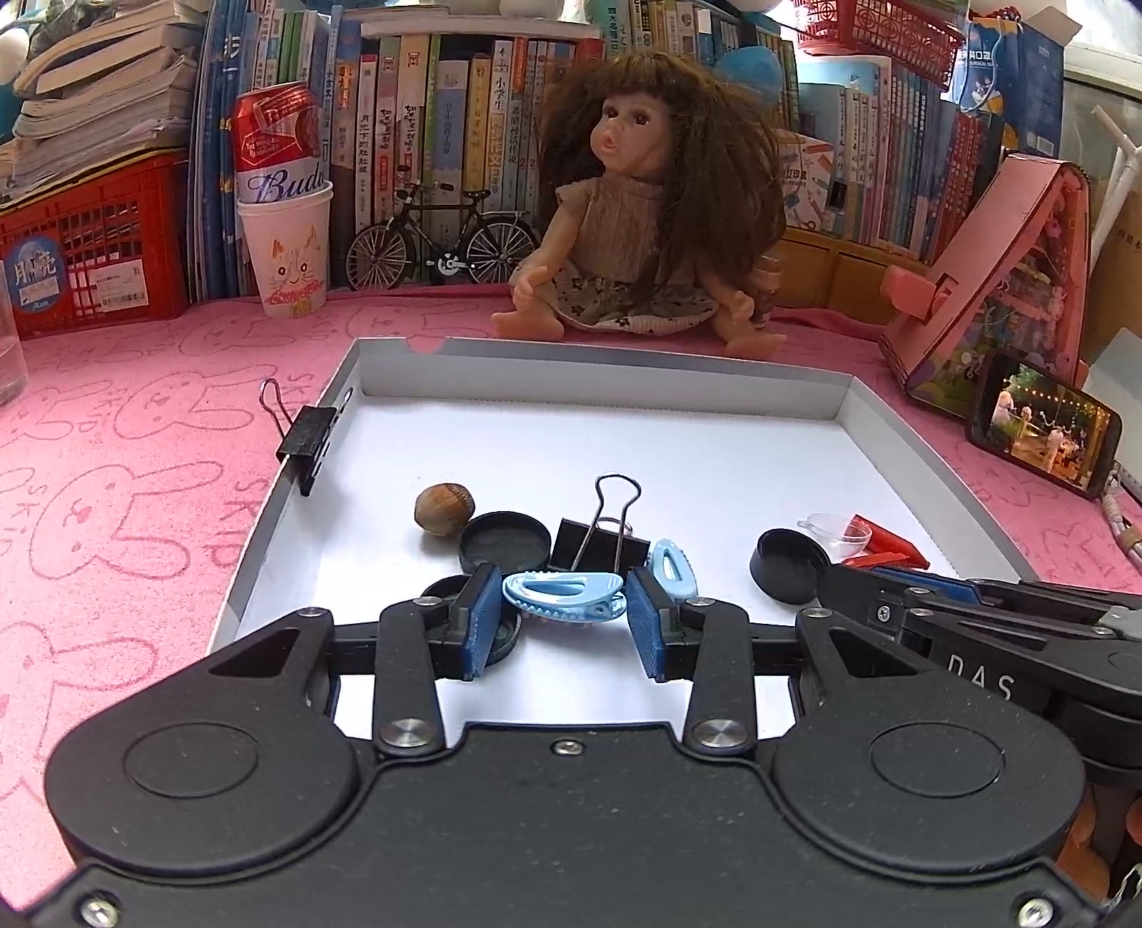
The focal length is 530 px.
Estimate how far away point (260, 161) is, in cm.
28.4
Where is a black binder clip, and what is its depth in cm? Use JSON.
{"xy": [303, 446], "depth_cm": 17.5}
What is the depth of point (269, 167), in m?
0.289
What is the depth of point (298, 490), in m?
0.180
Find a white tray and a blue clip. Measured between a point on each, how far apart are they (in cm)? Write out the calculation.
White tray: at (735, 449), depth: about 27.3 cm
Blue clip: at (564, 597), depth: about 15.4 cm
Offset in the image plane: about 10.0 cm
Depth offset = 27.3 - 15.4 = 11.9 cm
Distance = sqrt(offset in the image plane^2 + depth offset^2) = sqrt(10.0^2 + 11.9^2) = 15.5 cm
